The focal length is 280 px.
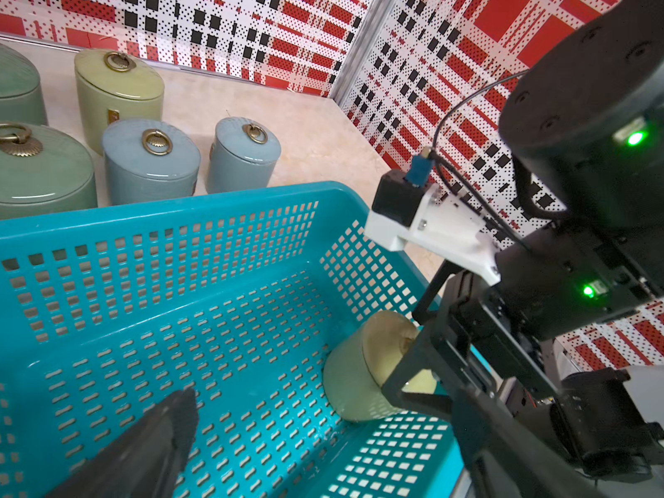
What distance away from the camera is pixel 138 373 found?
229 mm

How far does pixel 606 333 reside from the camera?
55.3 centimetres

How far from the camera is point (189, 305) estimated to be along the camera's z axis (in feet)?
0.91

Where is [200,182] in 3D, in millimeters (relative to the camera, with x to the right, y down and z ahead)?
(-181, -85, 376)

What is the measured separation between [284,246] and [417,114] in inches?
21.97

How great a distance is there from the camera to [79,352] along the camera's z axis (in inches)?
8.45

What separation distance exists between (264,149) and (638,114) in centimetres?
31.0

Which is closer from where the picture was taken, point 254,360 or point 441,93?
point 254,360

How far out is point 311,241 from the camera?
1.195 feet

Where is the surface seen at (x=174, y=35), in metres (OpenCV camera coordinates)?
(-0.296, -0.377, 0.511)

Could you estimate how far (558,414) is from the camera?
32.1cm

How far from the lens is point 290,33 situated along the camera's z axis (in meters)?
0.63

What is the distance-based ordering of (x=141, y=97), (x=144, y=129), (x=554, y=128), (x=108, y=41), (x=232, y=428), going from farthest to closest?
(x=108, y=41) > (x=141, y=97) > (x=144, y=129) > (x=232, y=428) > (x=554, y=128)

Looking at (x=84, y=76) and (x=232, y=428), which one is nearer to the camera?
(x=232, y=428)

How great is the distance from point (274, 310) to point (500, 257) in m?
0.23

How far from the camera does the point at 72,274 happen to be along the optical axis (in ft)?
0.59

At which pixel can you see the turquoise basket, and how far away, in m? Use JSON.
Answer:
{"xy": [137, 225], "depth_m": 0.190}

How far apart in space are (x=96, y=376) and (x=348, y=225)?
0.27 metres
